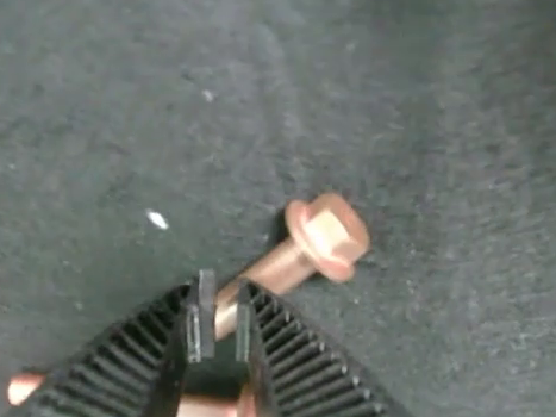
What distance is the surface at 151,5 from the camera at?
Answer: 13.0 centimetres
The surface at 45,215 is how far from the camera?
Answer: 15.2 centimetres
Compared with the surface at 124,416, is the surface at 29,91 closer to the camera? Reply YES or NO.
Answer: NO
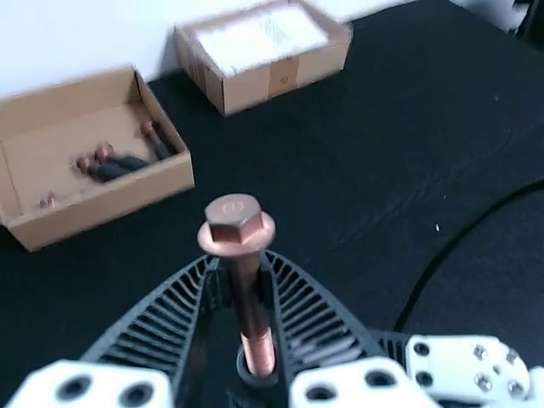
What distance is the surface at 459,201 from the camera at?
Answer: 37.3 centimetres
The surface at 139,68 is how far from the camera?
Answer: 45.4 centimetres
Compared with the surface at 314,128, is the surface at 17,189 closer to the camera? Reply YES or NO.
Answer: YES
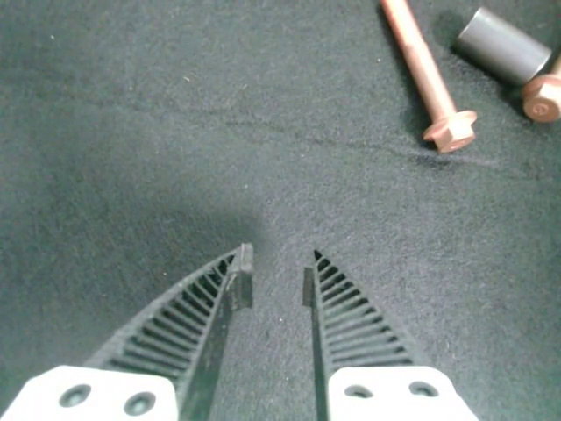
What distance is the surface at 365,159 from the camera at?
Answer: 16.6 centimetres
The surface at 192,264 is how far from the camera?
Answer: 15.7 centimetres
